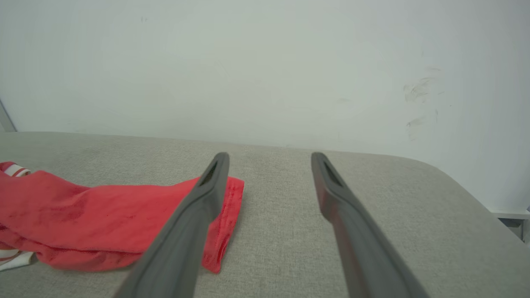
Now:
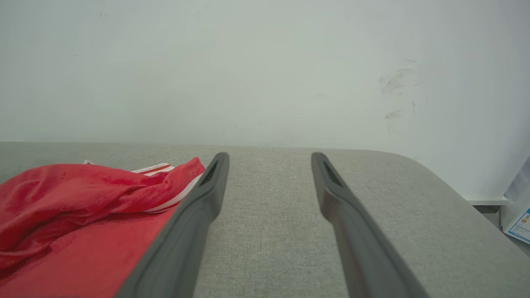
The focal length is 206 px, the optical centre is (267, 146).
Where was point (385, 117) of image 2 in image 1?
[407, 124]
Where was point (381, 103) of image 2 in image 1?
[404, 110]
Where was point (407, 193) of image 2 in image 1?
[428, 197]
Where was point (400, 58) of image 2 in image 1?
[424, 66]
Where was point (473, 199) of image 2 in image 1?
[497, 212]
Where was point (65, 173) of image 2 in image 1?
moved
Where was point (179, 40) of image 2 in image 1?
[213, 45]
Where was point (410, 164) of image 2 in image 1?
[432, 170]
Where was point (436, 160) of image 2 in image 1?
[459, 169]
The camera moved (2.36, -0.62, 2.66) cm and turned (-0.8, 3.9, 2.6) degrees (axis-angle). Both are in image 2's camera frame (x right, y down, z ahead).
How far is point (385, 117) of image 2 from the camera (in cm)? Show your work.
Same point in image 1: (407, 124)
Lens distortion: small
Without the rotation = (407, 124) rotated by (0.8, -3.9, -2.6) degrees = (386, 116)
Parallax in x = 386 - 385 = 1 px, too small to triangulate
Depth ≈ 58.2 cm
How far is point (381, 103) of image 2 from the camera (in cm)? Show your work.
Same point in image 1: (404, 110)
Lens distortion: small
Without the rotation = (404, 110) rotated by (0.8, -3.9, -2.6) degrees = (383, 103)
Parallax in x = 383 - 381 = 2 px, too small to triangulate
Depth ≈ 56.3 cm
